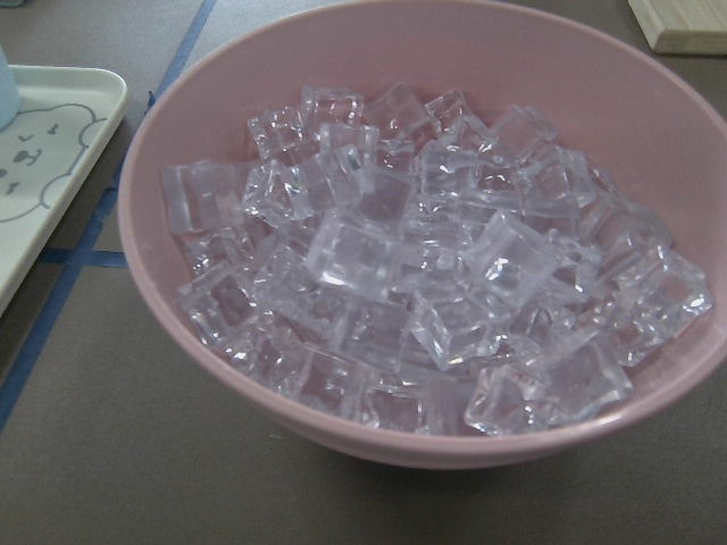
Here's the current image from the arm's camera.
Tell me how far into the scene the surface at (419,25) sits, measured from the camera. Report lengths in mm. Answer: 240 mm
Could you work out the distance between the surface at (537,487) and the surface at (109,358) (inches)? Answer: 7.4 in
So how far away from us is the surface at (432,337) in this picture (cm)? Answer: 16.8 cm
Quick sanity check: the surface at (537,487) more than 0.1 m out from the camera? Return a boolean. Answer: true
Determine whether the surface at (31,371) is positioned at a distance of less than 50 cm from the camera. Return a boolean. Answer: true
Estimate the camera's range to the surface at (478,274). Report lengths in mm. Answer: 183 mm
